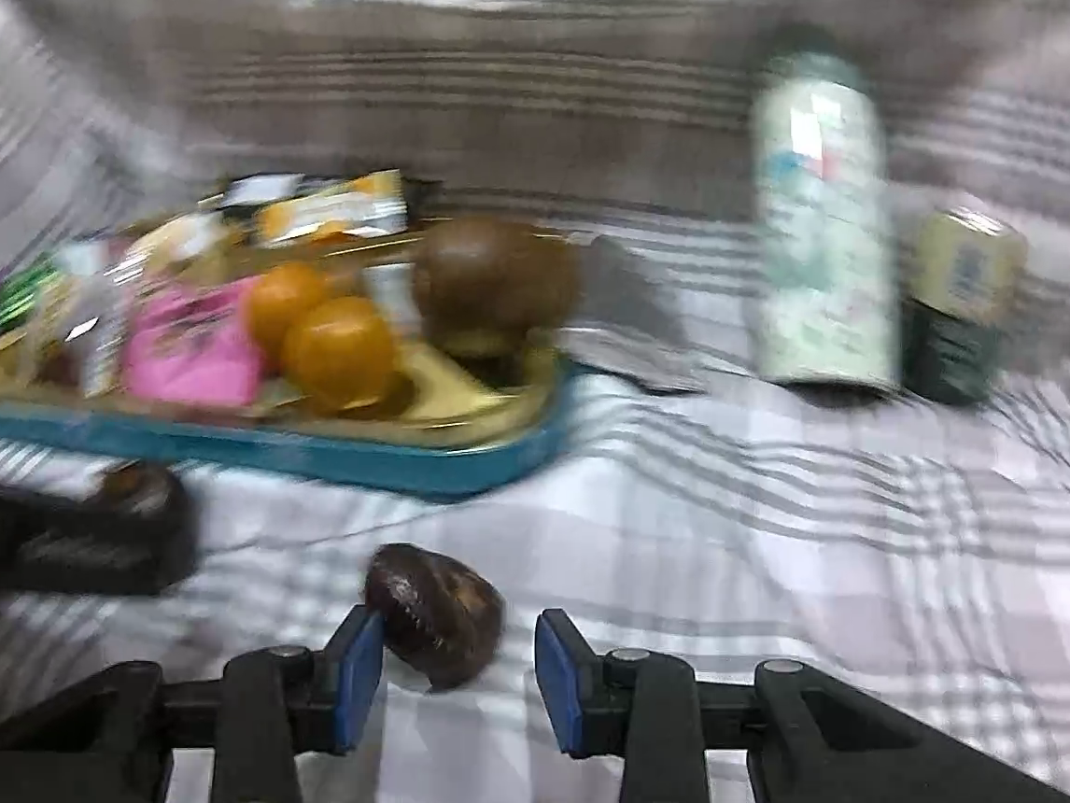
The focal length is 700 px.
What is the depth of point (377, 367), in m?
0.221
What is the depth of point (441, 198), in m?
0.396
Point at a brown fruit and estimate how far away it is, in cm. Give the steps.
Location: (485, 279)
Endpoints: (495, 219), (495, 357)
Span in pixels = 357 - 219 = 138 px
Real span ≈ 5.5 cm
Distance = focal length × real span / span in pixels = 700 × 5.5 / 138 = 27.9 cm
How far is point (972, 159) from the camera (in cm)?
27.2
